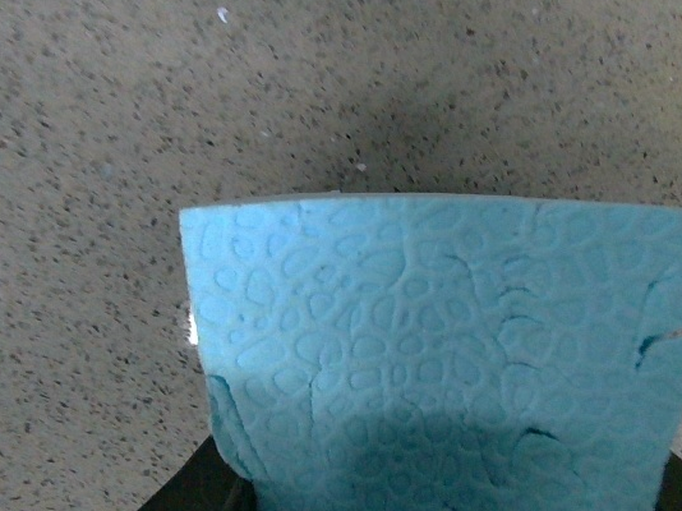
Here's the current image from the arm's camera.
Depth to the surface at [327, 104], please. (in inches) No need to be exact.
7
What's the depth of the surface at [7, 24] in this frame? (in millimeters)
181
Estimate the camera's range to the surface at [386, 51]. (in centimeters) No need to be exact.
18
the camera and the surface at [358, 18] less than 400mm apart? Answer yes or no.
Yes
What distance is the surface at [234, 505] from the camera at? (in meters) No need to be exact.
0.06
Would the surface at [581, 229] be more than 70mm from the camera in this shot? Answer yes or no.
No
